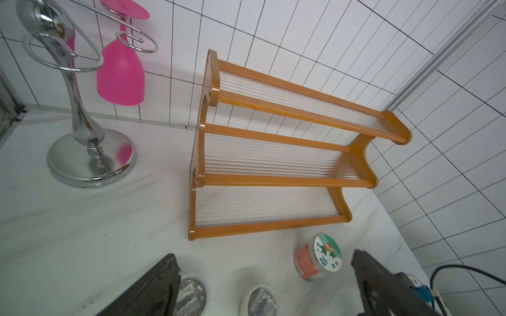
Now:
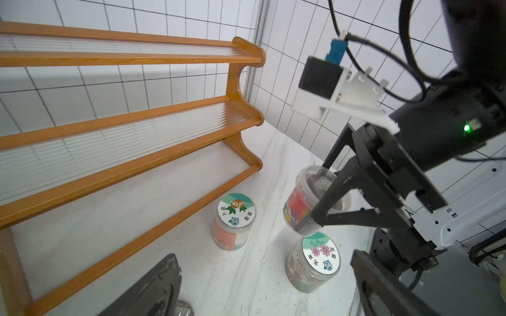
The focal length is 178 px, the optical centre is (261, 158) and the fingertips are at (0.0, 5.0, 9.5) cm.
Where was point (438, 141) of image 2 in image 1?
out of view
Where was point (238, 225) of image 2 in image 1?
[325, 267]
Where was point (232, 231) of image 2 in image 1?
[318, 267]
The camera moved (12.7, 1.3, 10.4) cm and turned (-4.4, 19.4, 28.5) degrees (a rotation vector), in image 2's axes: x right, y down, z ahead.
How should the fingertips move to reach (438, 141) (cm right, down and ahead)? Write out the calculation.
Match in image 1: out of view, so can't triangulate
Depth by eye ~ 14.1 cm
Right of the camera = (x - centre x) * depth / focal length = (438 - 261) * 14.1 / 178 = 14.0 cm
Down from the camera = (y - centre y) * depth / focal length = (141 - 158) * 14.1 / 178 = -1.3 cm
Offset = (right, down, depth) - fingertips = (14.0, -1.3, 14.1) - (0.0, 5.0, 9.5) = (14.0, -6.3, 4.6) cm
Is that point where the fingertips would close? no
